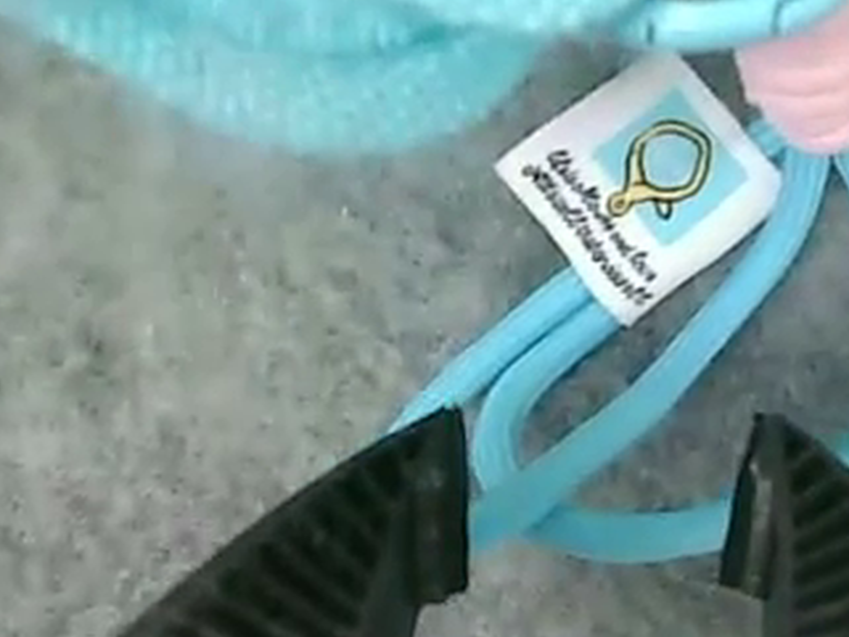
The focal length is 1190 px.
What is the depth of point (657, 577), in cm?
16.3
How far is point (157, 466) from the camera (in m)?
0.15
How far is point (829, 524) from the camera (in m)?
0.11
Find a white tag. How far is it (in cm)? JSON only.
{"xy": [646, 183], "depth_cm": 16.1}
